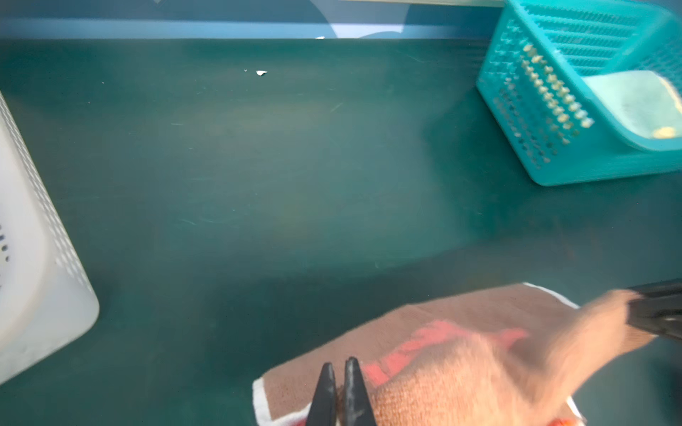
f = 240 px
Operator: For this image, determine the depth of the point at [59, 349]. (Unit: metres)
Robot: 0.162
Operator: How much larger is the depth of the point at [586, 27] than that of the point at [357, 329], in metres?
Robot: 0.155
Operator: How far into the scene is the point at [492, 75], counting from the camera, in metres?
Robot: 0.334
